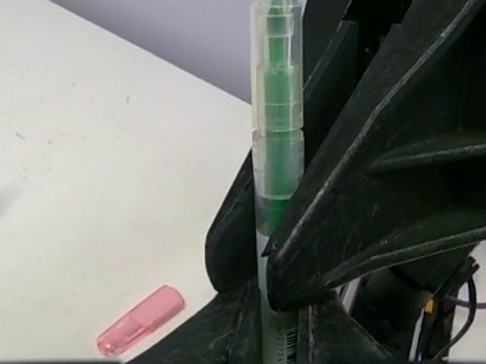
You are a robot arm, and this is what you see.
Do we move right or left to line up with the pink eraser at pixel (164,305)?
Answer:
That's left.
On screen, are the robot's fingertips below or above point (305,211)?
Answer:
The robot's fingertips appear below point (305,211) in the picture.
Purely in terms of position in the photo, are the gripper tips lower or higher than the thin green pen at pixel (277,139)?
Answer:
In the photo, the gripper tips appear lower than the thin green pen at pixel (277,139).
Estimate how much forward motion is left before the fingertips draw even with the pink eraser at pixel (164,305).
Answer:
The pink eraser at pixel (164,305): 0.157 m.
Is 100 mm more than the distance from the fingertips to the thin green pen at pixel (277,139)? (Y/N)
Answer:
Y
